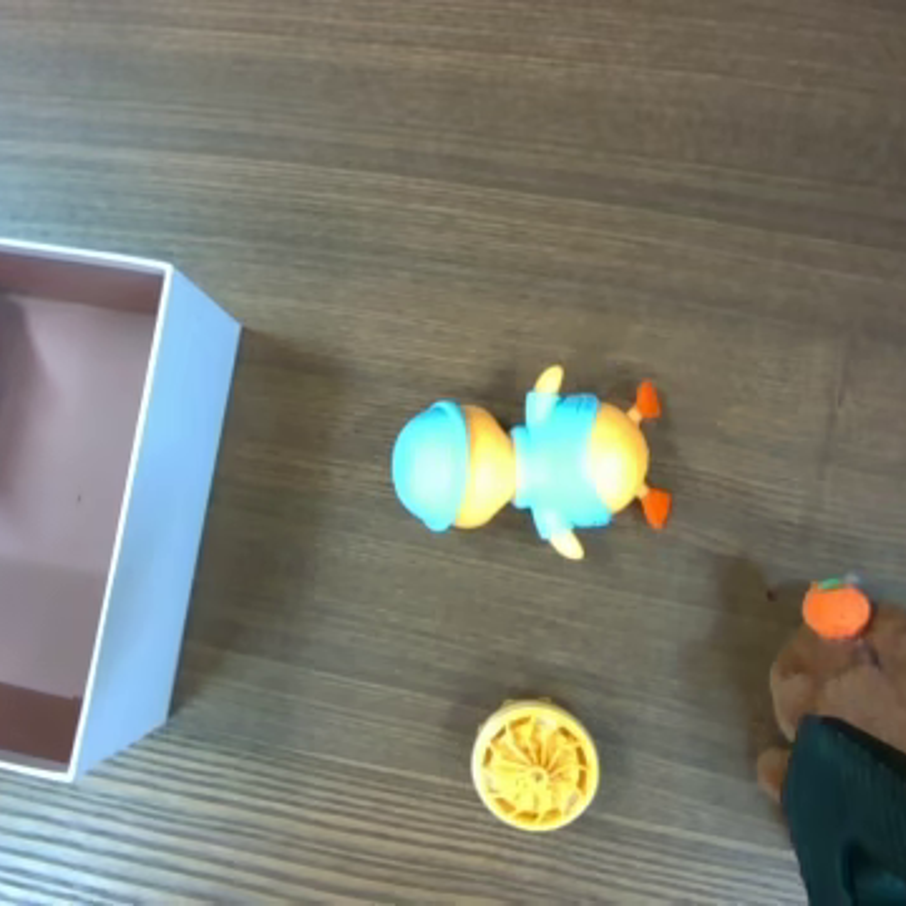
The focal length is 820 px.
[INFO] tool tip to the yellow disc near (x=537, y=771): 26.4 centimeters
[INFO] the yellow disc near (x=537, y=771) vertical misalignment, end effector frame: 18.6 centimeters down
